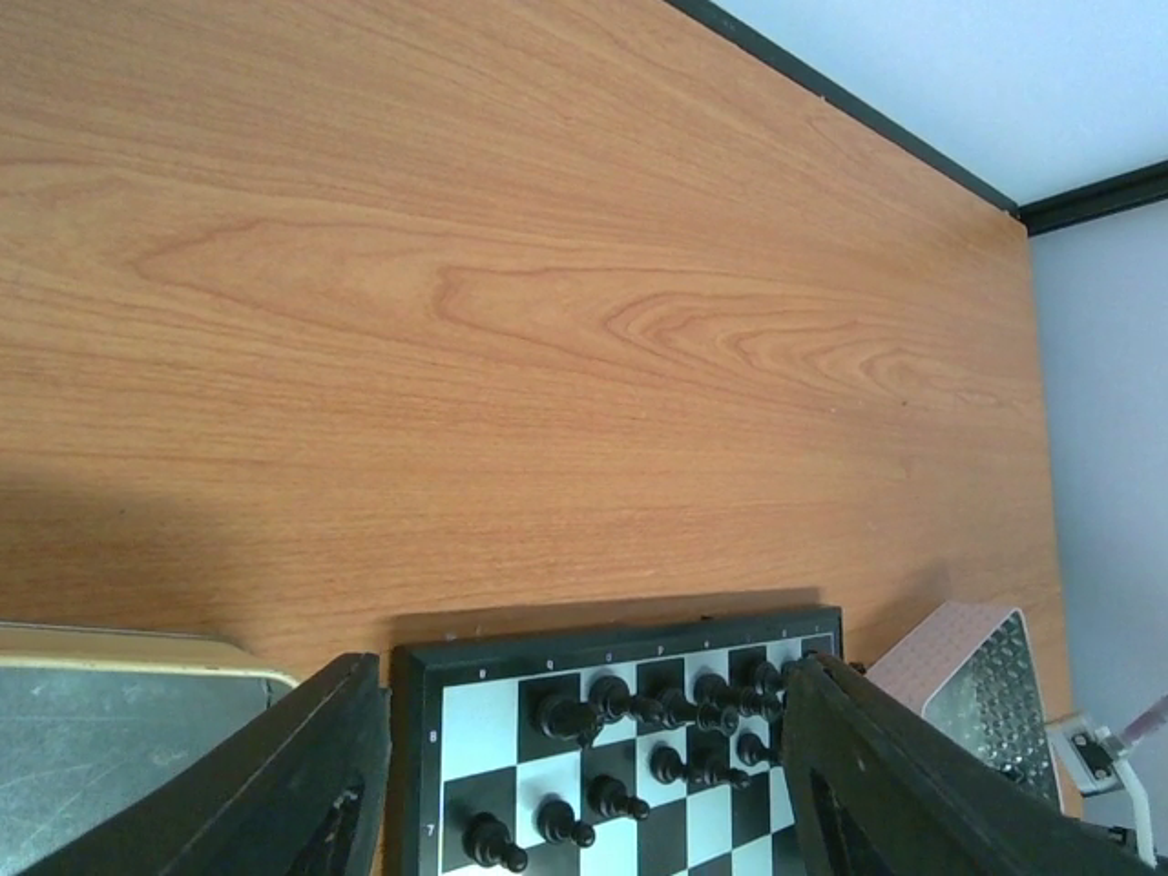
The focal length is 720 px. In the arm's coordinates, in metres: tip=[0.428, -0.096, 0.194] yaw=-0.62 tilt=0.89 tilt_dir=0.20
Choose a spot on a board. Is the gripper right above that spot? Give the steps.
Board: pixel (471, 749)
Where the gripper would land: (234, 622)
Error right in the image ≈ 0.081 m
Error up in the image ≈ -0.049 m
Image right, in the arm's axes = (cos(yaw), sin(yaw)) = (cos(-0.62), sin(-0.62)) = (0.814, -0.581)
Image up, in the arm's axes = (-sin(yaw), cos(yaw)) = (0.581, 0.814)
Move = error right · image right + error up · image up = 0.081 · (0.814, -0.581) + (-0.049) · (0.581, 0.814) = (0.037, -0.087) m
Goal = tip + move = (0.428, -0.096) + (0.037, -0.087) = (0.465, -0.183) m
Length of the move = √(0.037² + (-0.087)²) = 0.095 m
Lined up (within 0.02 m)? 0.095 ≥ 0.02, so no
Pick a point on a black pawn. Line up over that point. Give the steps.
Black pawn: pixel (488, 844)
Where the gripper would land: (234, 622)
Error right in the image ≈ 0.085 m
Error up in the image ≈ -0.081 m
Image right, in the arm's axes = (cos(yaw), sin(yaw)) = (cos(-0.62), sin(-0.62)) = (0.814, -0.581)
Image up, in the arm's axes = (-sin(yaw), cos(yaw)) = (0.581, 0.814)
Move = error right · image right + error up · image up = 0.085 · (0.814, -0.581) + (-0.081) · (0.581, 0.814) = (0.022, -0.115) m
Goal = tip + move = (0.428, -0.096) + (0.022, -0.115) = (0.450, -0.211) m
Length of the move = √(0.022² + (-0.115)²) = 0.117 m
Lined up to begin with (within 0.02 m)? 0.117 ≥ 0.02, so no
